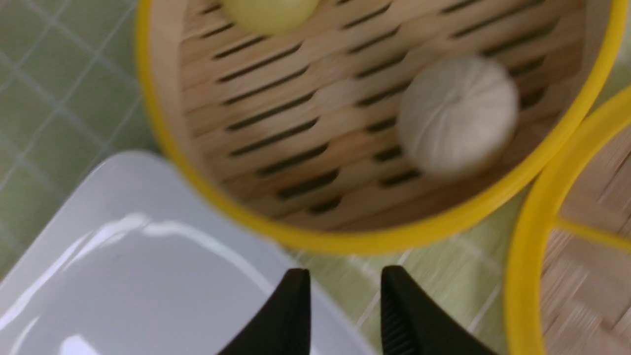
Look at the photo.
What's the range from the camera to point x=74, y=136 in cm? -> 31.5
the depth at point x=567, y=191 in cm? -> 21.3
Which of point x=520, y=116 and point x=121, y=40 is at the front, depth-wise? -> point x=520, y=116
